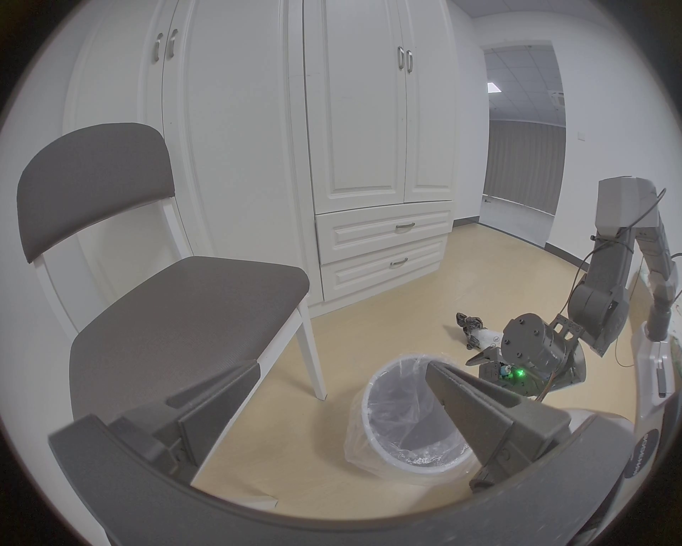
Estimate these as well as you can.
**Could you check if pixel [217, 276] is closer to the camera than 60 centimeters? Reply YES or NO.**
YES

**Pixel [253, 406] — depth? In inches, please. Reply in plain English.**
In this image, the depth of pixel [253, 406] is roughly 18.1 inches.

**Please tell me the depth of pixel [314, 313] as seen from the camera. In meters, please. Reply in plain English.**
Along the camera's viewing axis, pixel [314, 313] is 0.801 meters out.

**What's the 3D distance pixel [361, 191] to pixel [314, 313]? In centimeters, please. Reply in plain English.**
Measured point to point, pixel [361, 191] and pixel [314, 313] are 53.6 centimeters apart.

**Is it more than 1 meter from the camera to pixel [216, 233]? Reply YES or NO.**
NO

